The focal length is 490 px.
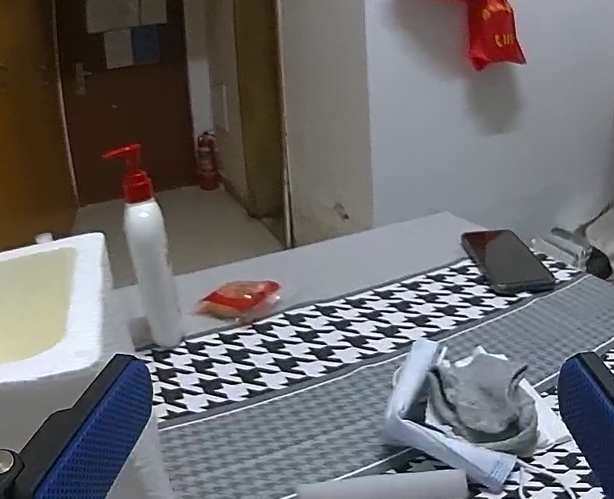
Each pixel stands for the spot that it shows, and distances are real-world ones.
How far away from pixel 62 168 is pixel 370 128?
256.3 cm

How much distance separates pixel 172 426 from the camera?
14.74 inches

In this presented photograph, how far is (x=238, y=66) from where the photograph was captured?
2.79 metres

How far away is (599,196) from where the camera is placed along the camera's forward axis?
2026 mm

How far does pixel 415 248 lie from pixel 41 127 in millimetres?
2664

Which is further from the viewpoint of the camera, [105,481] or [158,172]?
[158,172]

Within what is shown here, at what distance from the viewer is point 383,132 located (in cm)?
151.1

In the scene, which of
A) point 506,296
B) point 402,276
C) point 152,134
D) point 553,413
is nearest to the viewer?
point 553,413

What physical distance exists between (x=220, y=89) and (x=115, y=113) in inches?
36.32

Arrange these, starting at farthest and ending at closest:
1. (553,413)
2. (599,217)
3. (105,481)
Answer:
(599,217), (553,413), (105,481)

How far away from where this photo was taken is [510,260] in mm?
566

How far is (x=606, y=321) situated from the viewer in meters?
0.44

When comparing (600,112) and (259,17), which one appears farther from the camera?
(259,17)

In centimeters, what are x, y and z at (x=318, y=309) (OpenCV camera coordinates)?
(1.3, 6.5, 53.1)

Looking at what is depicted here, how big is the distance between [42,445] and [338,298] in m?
0.48

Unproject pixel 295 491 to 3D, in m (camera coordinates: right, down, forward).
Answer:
(-0.010, 0.164, 0.306)

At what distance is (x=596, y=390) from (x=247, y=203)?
3160 millimetres

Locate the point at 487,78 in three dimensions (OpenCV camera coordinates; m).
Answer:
(0.635, -0.603, 1.585)

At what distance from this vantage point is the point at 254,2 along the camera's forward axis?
261.1 cm

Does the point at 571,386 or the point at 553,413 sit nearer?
the point at 571,386

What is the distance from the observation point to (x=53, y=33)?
123.04 inches

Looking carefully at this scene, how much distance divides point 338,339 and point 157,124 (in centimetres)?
364.2

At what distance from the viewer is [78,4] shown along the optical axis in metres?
3.17
